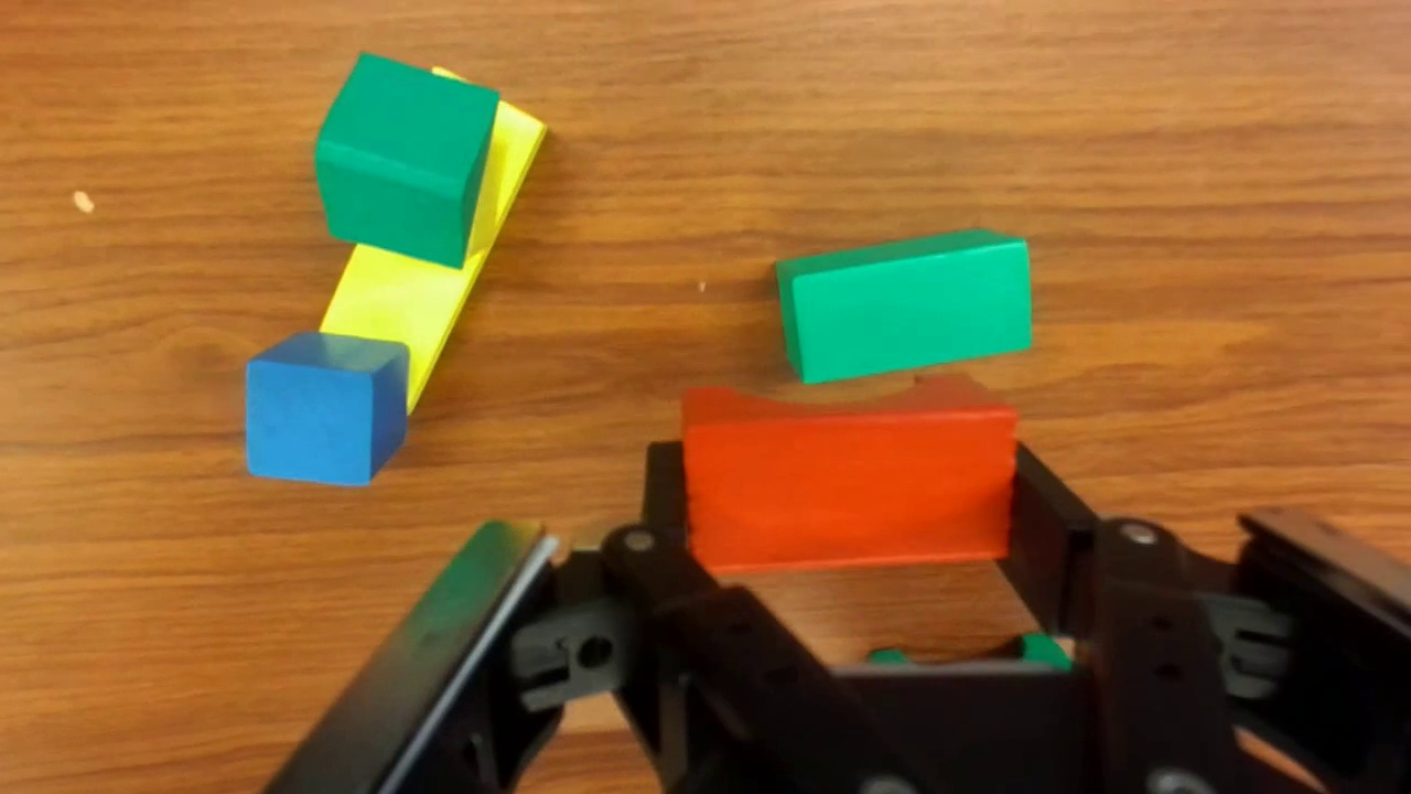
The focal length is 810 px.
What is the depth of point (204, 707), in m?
0.258
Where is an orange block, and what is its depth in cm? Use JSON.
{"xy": [860, 483], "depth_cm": 14.7}
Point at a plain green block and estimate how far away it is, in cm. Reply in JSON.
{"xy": [904, 304], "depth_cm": 19.9}
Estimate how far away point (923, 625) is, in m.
0.260
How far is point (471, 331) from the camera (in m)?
0.228
